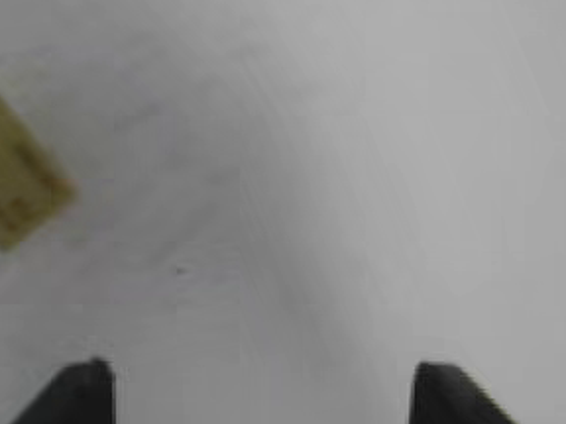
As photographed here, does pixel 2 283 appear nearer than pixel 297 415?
Yes

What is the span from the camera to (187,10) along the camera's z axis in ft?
0.739

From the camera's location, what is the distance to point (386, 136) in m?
0.248

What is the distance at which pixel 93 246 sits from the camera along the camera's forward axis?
226 millimetres

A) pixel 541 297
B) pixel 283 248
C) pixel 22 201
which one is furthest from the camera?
pixel 541 297

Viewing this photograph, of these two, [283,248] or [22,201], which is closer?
[22,201]

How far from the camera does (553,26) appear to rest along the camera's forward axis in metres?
0.260

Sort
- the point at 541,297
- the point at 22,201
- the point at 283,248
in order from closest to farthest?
1. the point at 22,201
2. the point at 283,248
3. the point at 541,297

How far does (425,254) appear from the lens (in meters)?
0.258

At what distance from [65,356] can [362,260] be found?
79mm

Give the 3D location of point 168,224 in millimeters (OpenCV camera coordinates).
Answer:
(-28, 3, 232)

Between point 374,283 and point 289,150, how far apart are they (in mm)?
43

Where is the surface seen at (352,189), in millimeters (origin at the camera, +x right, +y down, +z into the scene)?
(18, -6, 247)

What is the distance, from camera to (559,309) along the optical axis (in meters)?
0.275

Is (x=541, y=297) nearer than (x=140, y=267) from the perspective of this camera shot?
No

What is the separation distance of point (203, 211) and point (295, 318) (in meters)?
0.038

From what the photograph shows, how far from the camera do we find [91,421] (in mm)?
102

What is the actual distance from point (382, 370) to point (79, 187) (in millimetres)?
95

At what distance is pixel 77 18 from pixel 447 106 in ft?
0.321

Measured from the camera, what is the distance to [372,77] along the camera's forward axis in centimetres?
24.4

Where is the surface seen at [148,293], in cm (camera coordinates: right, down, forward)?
(-3.3, 2.0, 23.3)

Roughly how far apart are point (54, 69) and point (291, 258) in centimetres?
7.5

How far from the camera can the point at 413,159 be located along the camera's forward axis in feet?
0.827
